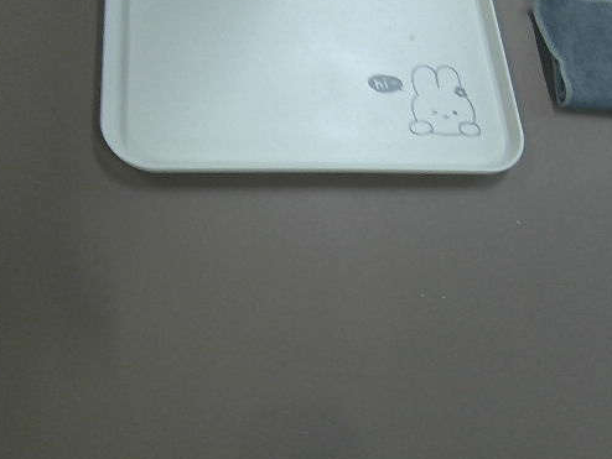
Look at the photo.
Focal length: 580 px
What is the distance between the camera and the point at (605, 314)? In m, please. Return JSON.

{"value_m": 0.42}

0.8 m: is the point at (589, 121) farther than that from the camera? Return JSON.

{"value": false}

camera to the point at (112, 194) distance pls
In m, please. Return JSON.

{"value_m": 0.36}

Say the depth of the point at (576, 126). In m, please. Return JSON.

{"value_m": 0.47}

I'm checking: the point at (124, 139) further than 0.8 m from the camera? Return JSON.

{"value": false}

Let me know whether the point at (431, 265) is farther from the camera than 0.9 m. Return JSON.

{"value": false}

How far into the scene is the point at (598, 35), counting from the camera? In m, please. Return JSON.

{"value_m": 0.50}

What is the direct line distance between the point at (576, 126) and the point at (112, 194)? In m, please. Return JSON.

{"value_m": 0.37}

